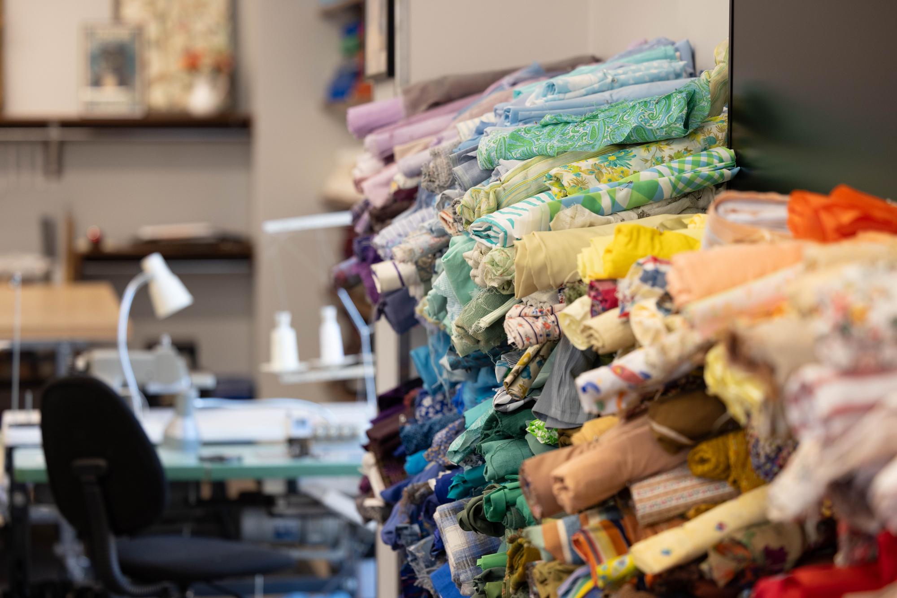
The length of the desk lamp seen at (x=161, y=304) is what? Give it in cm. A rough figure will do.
44 centimetres.

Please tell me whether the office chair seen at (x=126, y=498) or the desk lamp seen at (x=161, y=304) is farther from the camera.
The desk lamp.

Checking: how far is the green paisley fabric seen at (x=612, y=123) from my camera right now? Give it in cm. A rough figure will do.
251 centimetres.

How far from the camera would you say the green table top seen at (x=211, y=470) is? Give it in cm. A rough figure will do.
398 centimetres.

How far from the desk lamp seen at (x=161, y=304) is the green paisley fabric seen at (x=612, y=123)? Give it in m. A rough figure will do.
2.08 metres.

